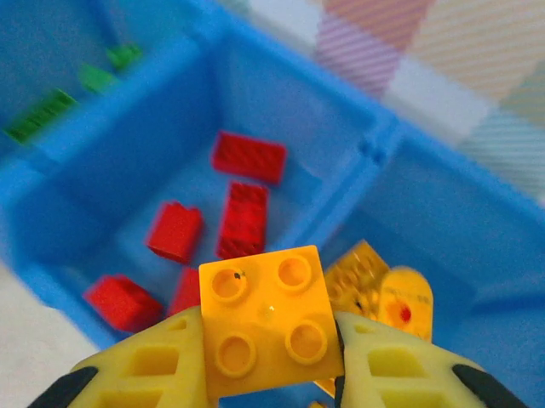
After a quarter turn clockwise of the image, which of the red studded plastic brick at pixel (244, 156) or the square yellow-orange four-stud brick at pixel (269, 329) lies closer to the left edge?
the square yellow-orange four-stud brick
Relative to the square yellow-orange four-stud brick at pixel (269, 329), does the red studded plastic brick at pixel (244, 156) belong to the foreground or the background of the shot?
the background
